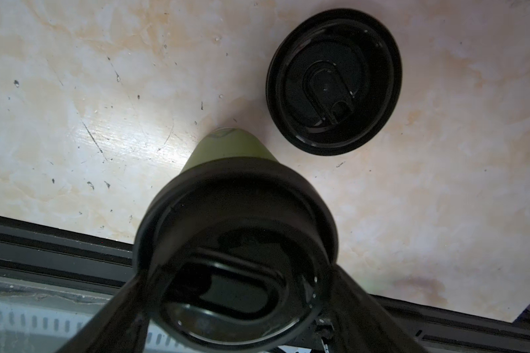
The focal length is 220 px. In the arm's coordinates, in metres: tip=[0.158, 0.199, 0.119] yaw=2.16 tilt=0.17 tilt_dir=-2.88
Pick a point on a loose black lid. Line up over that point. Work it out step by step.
Loose black lid: at (333, 81)
Where the gripper would land: (242, 279)
Gap right in the image: about 0.074 m
Gap up in the image: about 0.075 m
Image right, in the arm's axes = (cos(yaw), sin(yaw)) = (cos(2.16), sin(2.16)) = (-0.556, 0.831)
Image up, in the arm's axes = (-sin(yaw), cos(yaw)) = (-0.831, -0.556)
Move = gap right * image right + gap up * image up = 0.074 * (-0.556, 0.831) + 0.075 * (-0.831, -0.556) = (-0.103, 0.020) m
New position = tip + move = (0.158, 0.199) + (-0.103, 0.020) = (0.055, 0.219) m
Distance to move = sqrt((-0.103)^2 + 0.020^2) = 0.105 m
Lined up to begin with (within 0.02 m)? 0.105 >= 0.02, so no
